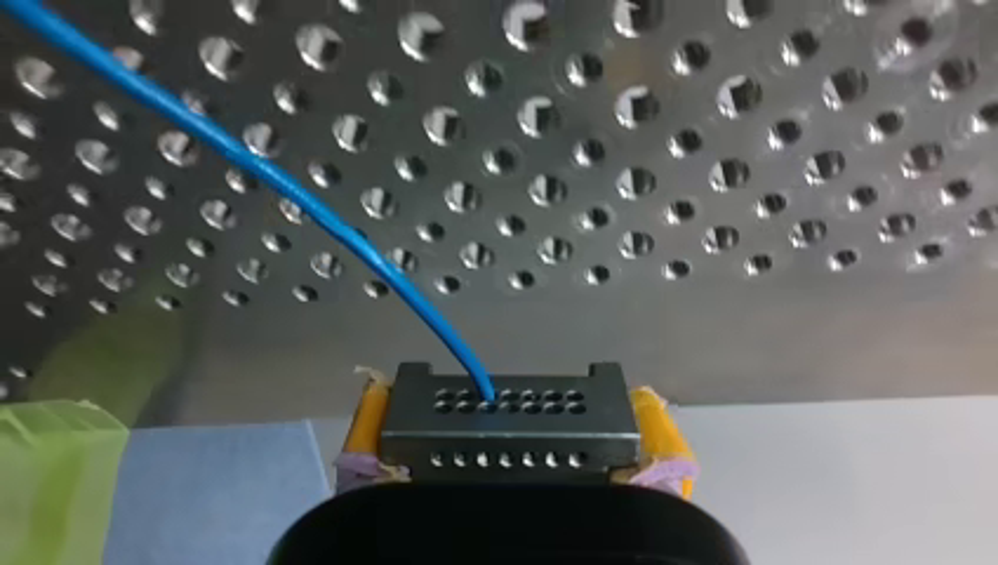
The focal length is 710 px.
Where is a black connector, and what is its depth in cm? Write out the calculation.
Location: (509, 417)
Edge pixels: (382, 422), (636, 422)
Span in pixels = 636 − 382 = 254 px
True span ≈ 4.0 cm
Distance from the camera = focal length × true span / span in pixels = 710 × 4.0 / 254 = 11.2 cm
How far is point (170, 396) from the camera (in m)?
0.24
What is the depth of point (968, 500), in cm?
27.7
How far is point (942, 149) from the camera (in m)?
0.15
